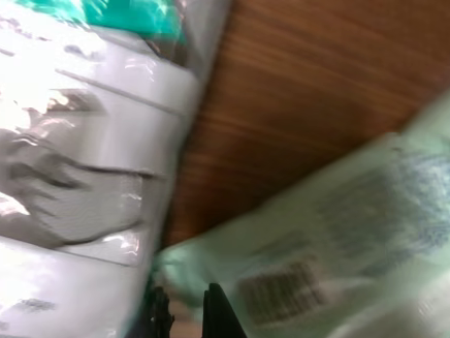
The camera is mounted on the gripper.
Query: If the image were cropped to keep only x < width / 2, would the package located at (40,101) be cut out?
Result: No.
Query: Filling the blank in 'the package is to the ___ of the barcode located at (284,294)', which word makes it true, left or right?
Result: Left.
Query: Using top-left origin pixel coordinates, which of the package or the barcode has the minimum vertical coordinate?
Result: The package.
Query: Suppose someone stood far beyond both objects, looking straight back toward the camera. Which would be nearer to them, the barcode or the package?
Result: The barcode.
